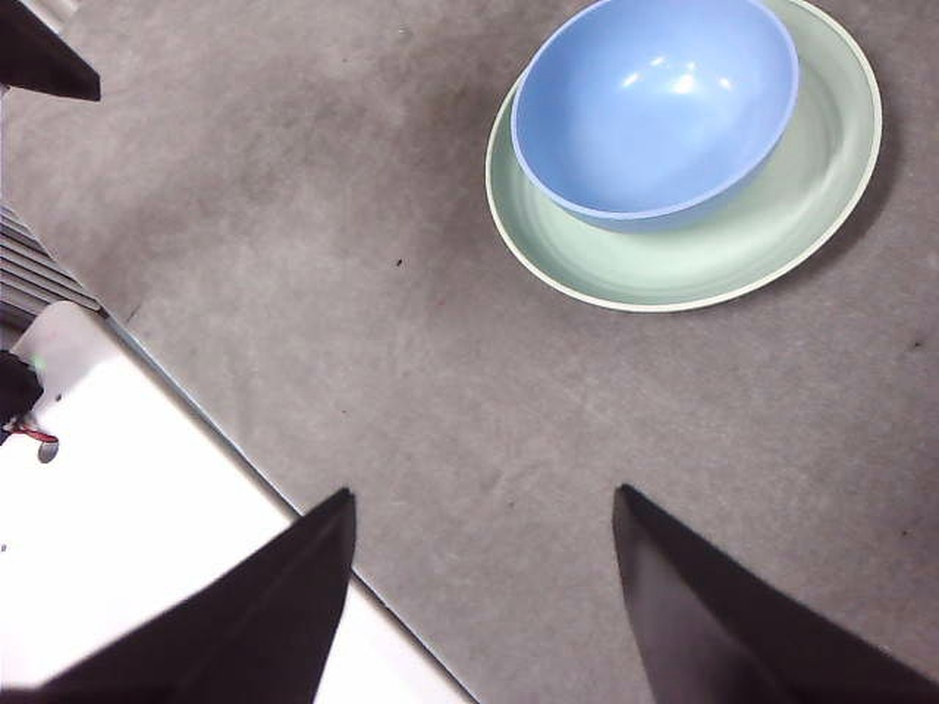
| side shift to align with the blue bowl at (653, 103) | Right by 0.097 m |
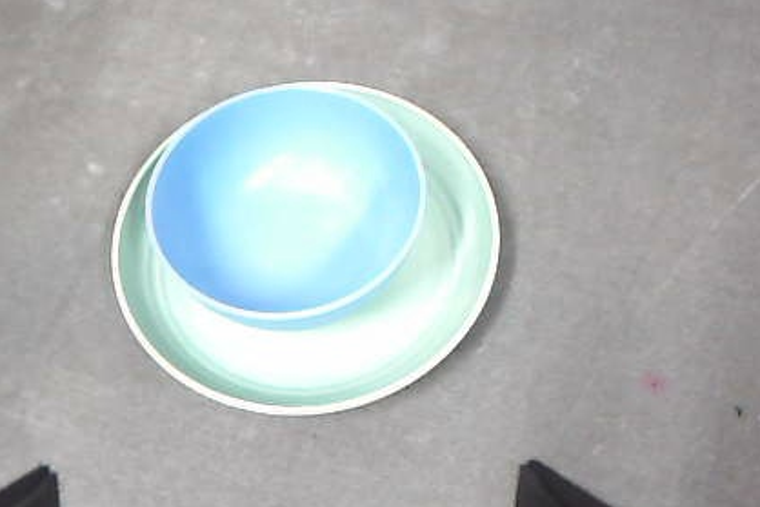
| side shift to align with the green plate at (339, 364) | Right by 0.026 m |
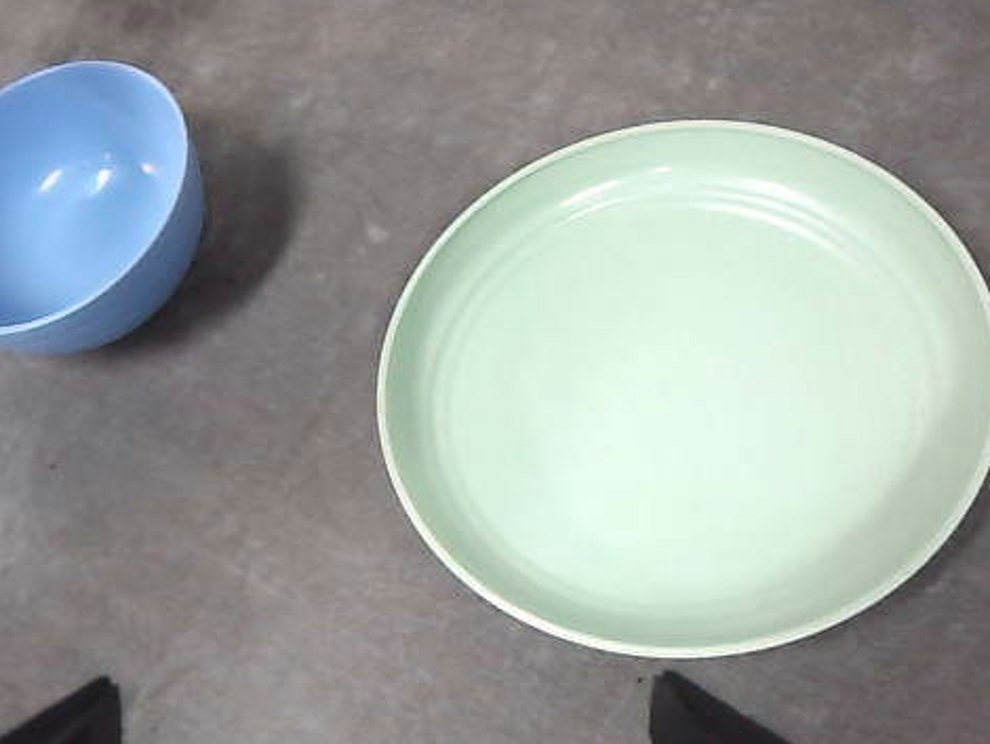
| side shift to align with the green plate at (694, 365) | Right by 0.110 m |
